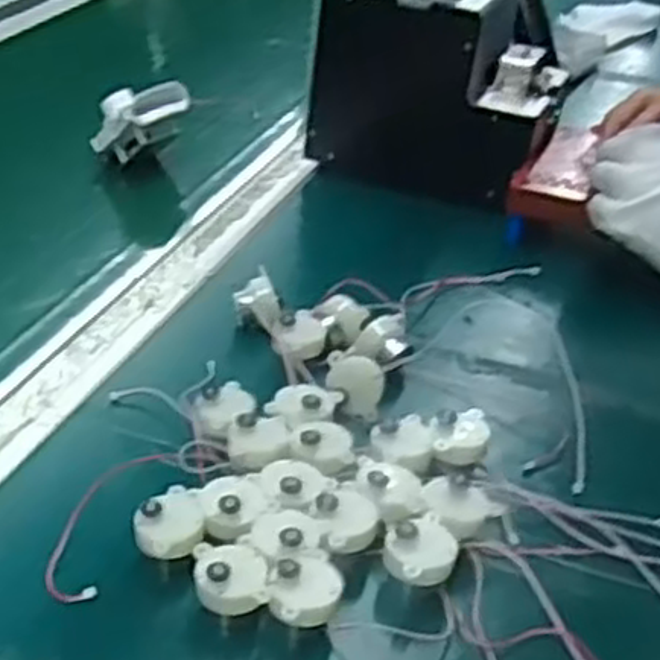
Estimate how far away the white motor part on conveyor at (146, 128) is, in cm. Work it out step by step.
Edge pixels: (91, 149), (185, 85)
True size ≈ 9.4 cm
Apparent size = √((185 - 91)² + (149 - 85)²) = 114 px
Focal length ≈ 1050 px
Distance from the camera = focal length · true size / apparent size = 1050 · 9.4 / 114 = 86.6 cm
